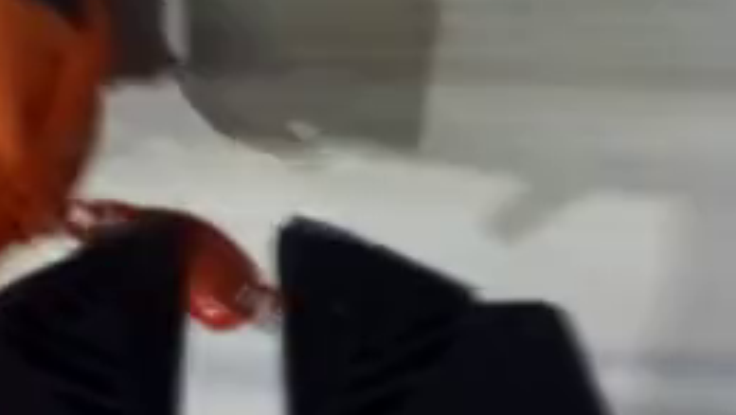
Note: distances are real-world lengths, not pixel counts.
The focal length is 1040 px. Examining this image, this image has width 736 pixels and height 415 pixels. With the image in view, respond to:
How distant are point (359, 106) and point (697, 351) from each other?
106 mm

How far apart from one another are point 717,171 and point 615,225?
25 millimetres

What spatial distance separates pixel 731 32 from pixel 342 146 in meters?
0.081

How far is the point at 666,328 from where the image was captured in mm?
261

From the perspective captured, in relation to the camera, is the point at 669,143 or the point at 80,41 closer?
the point at 80,41

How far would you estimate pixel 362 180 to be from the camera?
0.785ft

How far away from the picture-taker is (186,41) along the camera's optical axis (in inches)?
8.56

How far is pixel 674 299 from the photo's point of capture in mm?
253

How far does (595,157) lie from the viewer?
0.226m

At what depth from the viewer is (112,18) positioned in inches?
8.48

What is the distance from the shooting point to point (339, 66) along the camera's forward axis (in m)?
0.217

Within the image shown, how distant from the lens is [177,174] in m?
0.246

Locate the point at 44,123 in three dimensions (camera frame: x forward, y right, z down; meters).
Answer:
(0.183, -0.059, -0.015)

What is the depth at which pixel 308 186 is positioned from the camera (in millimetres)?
243

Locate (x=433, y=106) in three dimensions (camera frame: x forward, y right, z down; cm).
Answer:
(22.1, 1.3, -2.1)

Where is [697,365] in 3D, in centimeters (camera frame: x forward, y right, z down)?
(26.8, 7.9, 3.8)

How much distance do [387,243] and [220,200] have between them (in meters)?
0.042

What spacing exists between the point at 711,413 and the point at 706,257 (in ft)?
0.193
